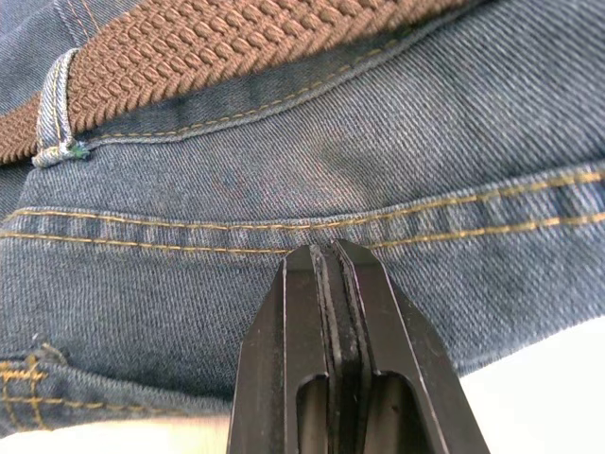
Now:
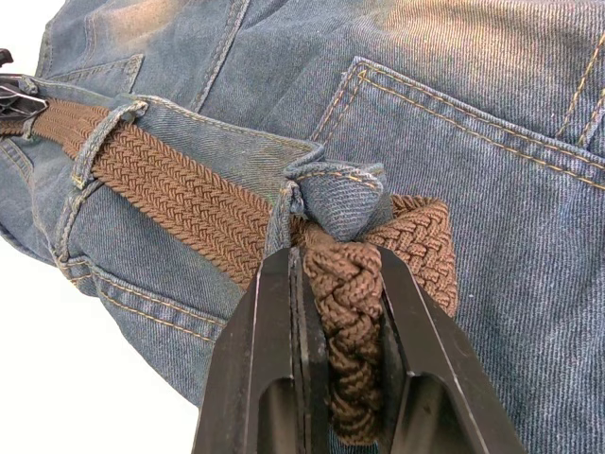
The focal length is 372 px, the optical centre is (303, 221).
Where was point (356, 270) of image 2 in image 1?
moved
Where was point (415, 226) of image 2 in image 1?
moved
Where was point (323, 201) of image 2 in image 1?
moved
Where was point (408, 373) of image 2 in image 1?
on the gripper
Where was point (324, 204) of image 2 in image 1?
moved
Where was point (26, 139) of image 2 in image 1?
out of view
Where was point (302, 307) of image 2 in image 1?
on the gripper
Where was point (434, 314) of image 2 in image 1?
on the gripper
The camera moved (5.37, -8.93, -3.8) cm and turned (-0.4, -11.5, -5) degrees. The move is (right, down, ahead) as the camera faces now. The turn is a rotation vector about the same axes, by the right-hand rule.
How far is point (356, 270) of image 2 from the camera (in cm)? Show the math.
In image 1: it moved, so can't triangulate
Depth by eye ~ 7.0 cm
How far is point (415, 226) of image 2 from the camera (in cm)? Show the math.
In image 1: it moved, so can't triangulate
Depth by eye ~ 9.4 cm
